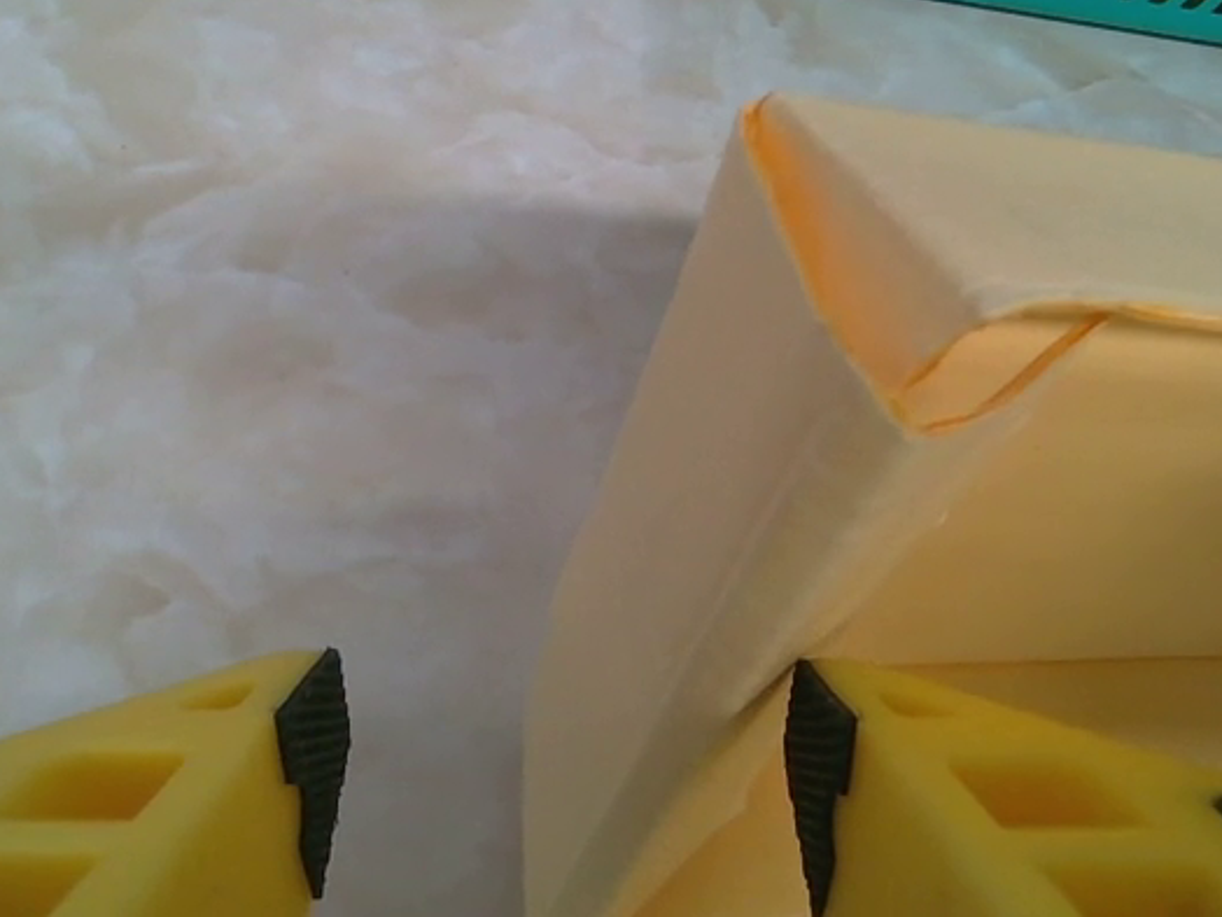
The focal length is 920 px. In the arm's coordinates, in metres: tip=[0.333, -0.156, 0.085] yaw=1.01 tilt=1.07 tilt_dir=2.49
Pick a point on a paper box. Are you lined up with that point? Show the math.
Paper box: at (978, 404)
Spot straight below the gripper: (494, 814)
Offset right in the image: about 0.023 m
Offset up in the image: about 0.011 m
Image right, in the arm's axes = (cos(yaw), sin(yaw)) = (cos(1.01), sin(1.01)) = (0.532, 0.847)
Image up, in the arm's axes = (-sin(yaw), cos(yaw)) = (-0.847, 0.532)
Move = offset right * image right + offset up * image up = 0.023 * (0.532, 0.847) + 0.011 * (-0.847, 0.532) = (0.003, 0.025) m
Target = tip + move = (0.333, -0.156) + (0.003, 0.025) = (0.336, -0.131) m
Length of the move = sqrt(0.003^2 + 0.025^2) = 0.025 m
Lined up (within 0.02 m)? 0.025 >= 0.02, so no
